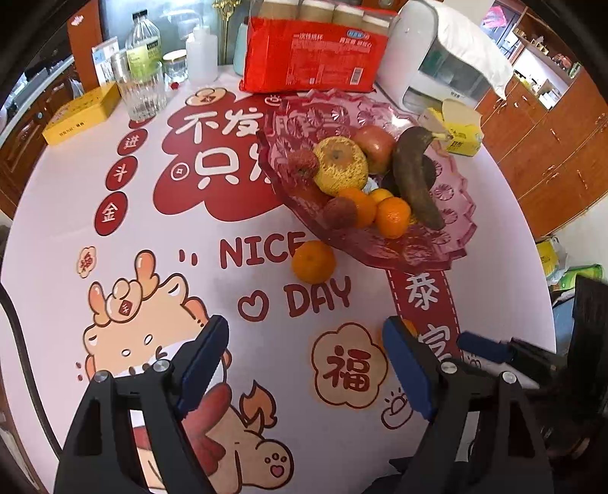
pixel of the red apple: column 376, row 144
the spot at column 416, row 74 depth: 12.3 inches
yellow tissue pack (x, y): column 462, row 131
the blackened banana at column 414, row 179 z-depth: 8.6 inches
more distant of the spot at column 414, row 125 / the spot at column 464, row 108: The spot at column 464, row 108
